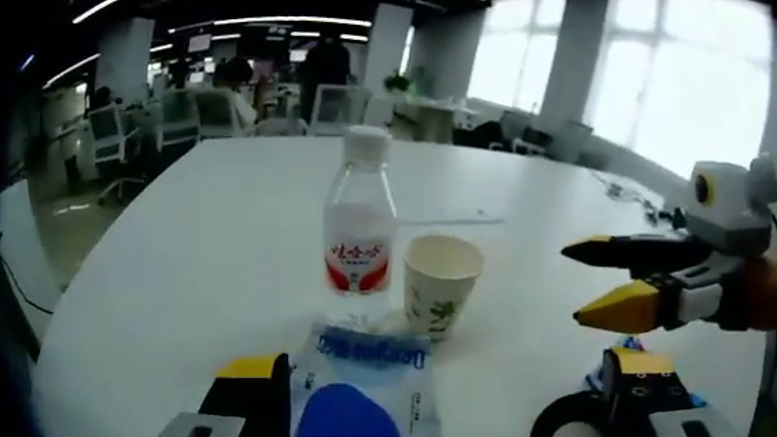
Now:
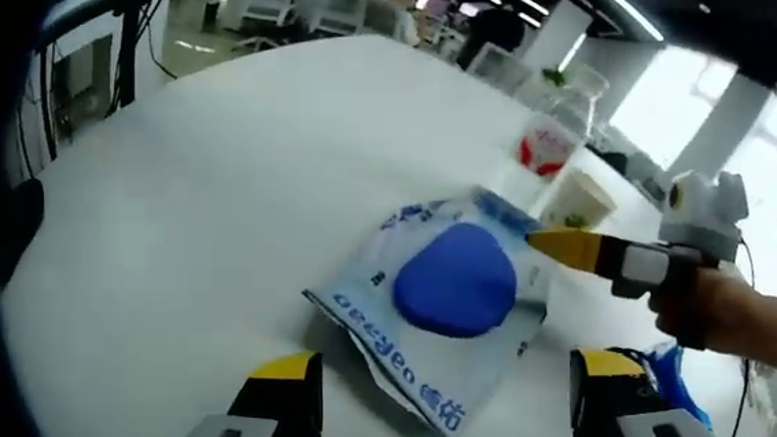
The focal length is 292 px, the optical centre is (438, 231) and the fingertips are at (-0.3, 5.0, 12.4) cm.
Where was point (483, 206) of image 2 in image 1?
[331, 350]
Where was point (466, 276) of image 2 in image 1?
out of view
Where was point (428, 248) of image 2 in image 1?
out of view
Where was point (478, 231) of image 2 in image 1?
[338, 389]
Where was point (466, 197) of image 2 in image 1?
[308, 347]
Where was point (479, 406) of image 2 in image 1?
out of view
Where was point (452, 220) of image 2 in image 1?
[307, 391]
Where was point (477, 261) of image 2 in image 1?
[351, 426]
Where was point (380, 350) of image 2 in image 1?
out of view
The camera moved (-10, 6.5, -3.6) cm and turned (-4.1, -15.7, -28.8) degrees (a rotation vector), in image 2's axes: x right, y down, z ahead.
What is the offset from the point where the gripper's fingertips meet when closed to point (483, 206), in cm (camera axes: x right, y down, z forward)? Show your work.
Match in image 1: (331, 350)
Lens distortion: too large to triangulate
Depth by eye ≈ 27.2 cm
Right of the camera = (x − centre x) × depth / focal length = (483 − 438) × 27.2 / 292 = 4.2 cm
Down from the camera = (y − centre y) × depth / focal length = (206 − 231) × 27.2 / 292 = -2.3 cm
From the fingertips = (right, down, depth) − fingertips = (4.2, -2.3, 27.2) − (-0.3, 5.0, 12.4) = (4.5, -7.3, 14.8) cm
Between the fingers? no
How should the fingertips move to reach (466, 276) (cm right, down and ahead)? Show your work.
Match in image 1: out of view, so can't triangulate
Depth by eye ≈ 19.9 cm
Right of the camera = (x − centre x) × depth / focal length = (466 − 438) × 19.9 / 292 = 1.9 cm
Down from the camera = (y − centre y) × depth / focal length = (276 − 231) × 19.9 / 292 = 3.1 cm
From the fingertips = (right, down, depth) − fingertips = (1.9, 3.1, 19.9) − (-0.3, 5.0, 12.4) = (2.2, -1.9, 7.5) cm
Between the fingers? no
